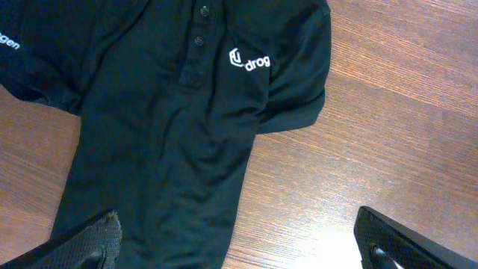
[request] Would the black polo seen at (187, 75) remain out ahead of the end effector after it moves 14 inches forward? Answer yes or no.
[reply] no
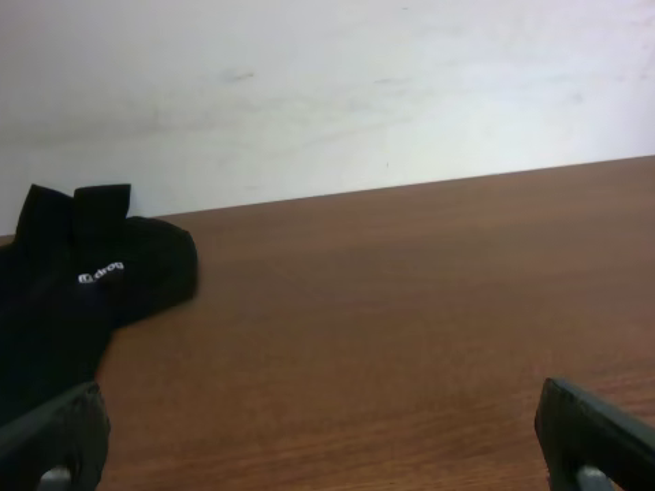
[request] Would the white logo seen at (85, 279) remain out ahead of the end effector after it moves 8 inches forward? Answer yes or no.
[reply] yes
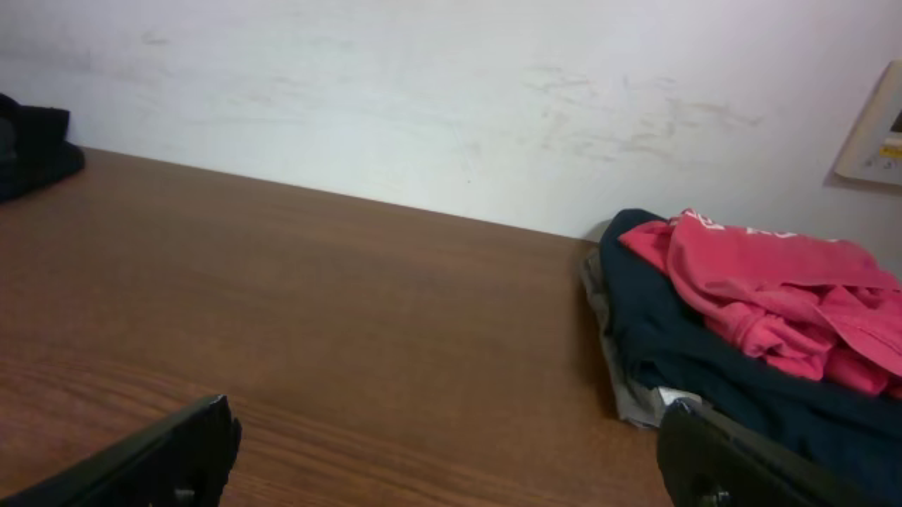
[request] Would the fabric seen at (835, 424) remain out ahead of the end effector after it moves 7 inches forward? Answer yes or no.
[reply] no
